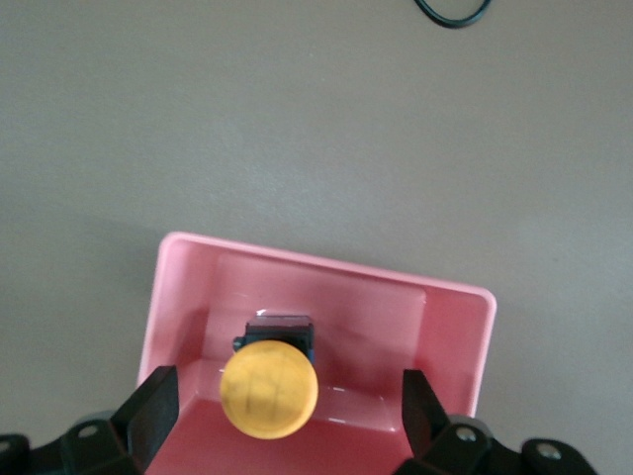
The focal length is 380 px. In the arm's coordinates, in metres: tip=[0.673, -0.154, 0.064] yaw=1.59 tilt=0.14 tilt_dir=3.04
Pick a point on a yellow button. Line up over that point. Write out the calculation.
Yellow button: pixel (268, 389)
Spot straight below the gripper: (293, 378)
Offset right in the picture ≈ -0.009 m
Offset up in the picture ≈ 0.002 m
Picture right, in the arm's axes = (cos(yaw), sin(yaw)) = (cos(1.59), sin(1.59)) = (-0.019, 1.000)
Picture up, in the arm's axes = (-sin(yaw), cos(yaw)) = (-1.000, -0.019)
Move = offset right · picture right + offset up · picture up = -0.009 · (-0.019, 1.000) + 0.002 · (-1.000, -0.019) = (-0.002, -0.009) m
Target = tip + move = (0.673, -0.154) + (-0.002, -0.009) = (0.671, -0.163) m
Length of the move = √((-0.002)² + (-0.009)²) = 0.009 m
Lined up before moving (within 0.02 m)? 0.009 < 0.02, so yes
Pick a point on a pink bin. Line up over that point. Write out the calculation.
Pink bin: pixel (465, 337)
Spot straight below the gripper: (293, 378)
Offset right in the picture ≈ 0.079 m
Offset up in the picture ≈ 0.013 m
Picture right, in the arm's axes = (cos(yaw), sin(yaw)) = (cos(1.59), sin(1.59)) = (-0.019, 1.000)
Picture up, in the arm's axes = (-sin(yaw), cos(yaw)) = (-1.000, -0.019)
Move = offset right · picture right + offset up · picture up = 0.079 · (-0.019, 1.000) + 0.013 · (-1.000, -0.019) = (-0.015, 0.079) m
Target = tip + move = (0.673, -0.154) + (-0.015, 0.079) = (0.658, -0.075) m
Length of the move = √((-0.015)² + 0.079²) = 0.080 m
Lined up before moving (within 0.02 m)? 0.080 ≥ 0.02, so no
